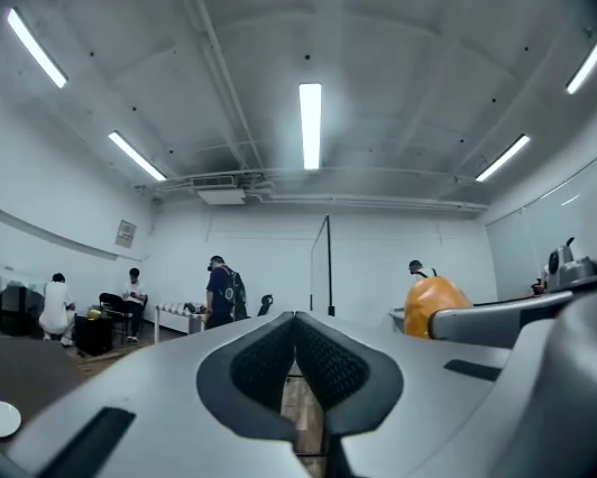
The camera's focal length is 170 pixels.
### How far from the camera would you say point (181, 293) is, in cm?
about 341.6 cm

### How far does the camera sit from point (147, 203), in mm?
about 3712 mm

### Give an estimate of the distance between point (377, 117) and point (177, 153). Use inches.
about 156.5 in

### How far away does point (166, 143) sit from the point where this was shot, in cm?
about 255.1 cm

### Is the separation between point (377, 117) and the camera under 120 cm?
nope

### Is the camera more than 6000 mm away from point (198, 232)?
nope

